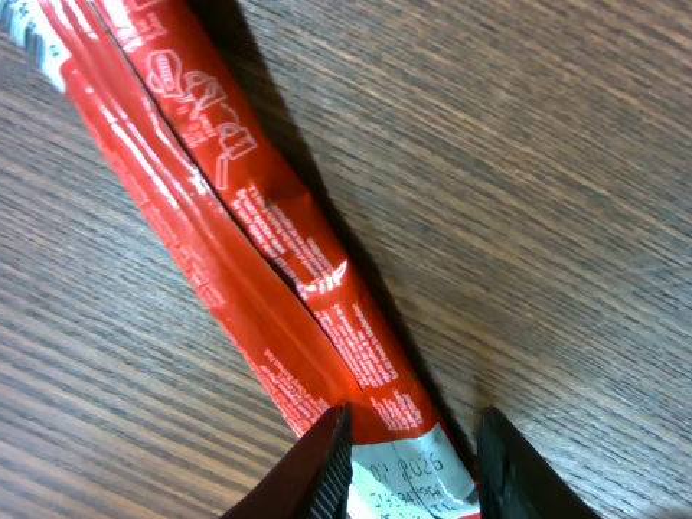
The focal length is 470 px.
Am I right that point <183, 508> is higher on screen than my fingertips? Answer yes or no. No.
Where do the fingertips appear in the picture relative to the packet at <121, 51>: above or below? Below.
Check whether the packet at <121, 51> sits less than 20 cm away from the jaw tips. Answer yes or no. Yes.
